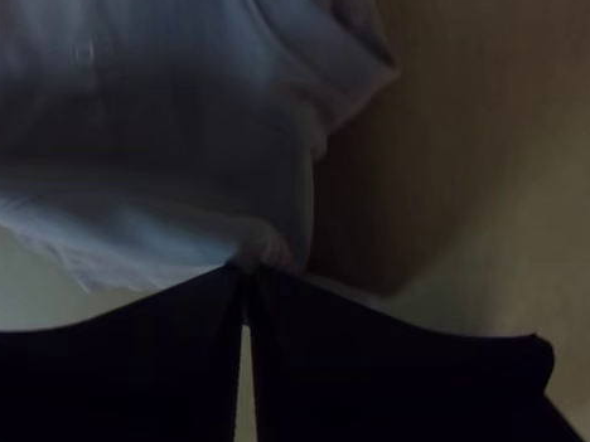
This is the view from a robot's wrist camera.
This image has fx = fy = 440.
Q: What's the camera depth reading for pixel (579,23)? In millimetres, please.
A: 142 mm
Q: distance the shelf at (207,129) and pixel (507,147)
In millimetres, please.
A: not in view
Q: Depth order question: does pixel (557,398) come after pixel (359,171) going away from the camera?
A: yes
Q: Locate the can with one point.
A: not in this picture
